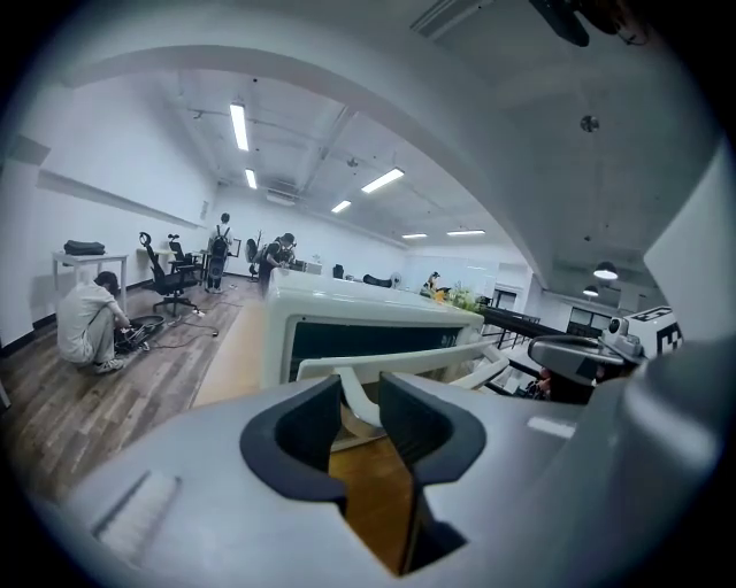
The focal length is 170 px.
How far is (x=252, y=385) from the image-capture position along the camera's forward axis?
1.087ft

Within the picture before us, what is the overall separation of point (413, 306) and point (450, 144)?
5.115 feet

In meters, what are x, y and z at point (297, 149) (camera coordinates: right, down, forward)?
(-1.453, -3.061, 2.981)

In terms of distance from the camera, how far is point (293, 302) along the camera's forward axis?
148mm

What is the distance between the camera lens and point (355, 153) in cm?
306.9

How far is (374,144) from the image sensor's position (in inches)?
106.93

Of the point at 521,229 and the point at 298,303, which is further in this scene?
the point at 521,229

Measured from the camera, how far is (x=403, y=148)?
2683mm

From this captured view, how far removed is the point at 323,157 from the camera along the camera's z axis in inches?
128.56

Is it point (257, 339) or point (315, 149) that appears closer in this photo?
point (257, 339)

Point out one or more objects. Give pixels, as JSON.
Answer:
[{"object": "handle", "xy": [403, 357]}]

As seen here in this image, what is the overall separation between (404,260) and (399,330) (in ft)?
18.960

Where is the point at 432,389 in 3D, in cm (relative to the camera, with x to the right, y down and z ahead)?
(3.2, 4.6, 7.2)

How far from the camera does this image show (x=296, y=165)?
3.634m

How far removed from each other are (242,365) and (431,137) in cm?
170.2

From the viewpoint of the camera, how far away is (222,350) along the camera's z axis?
41.3 cm

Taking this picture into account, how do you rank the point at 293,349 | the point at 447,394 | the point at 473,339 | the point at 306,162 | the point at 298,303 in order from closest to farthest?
the point at 447,394
the point at 298,303
the point at 293,349
the point at 473,339
the point at 306,162

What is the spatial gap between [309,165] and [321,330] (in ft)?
15.825
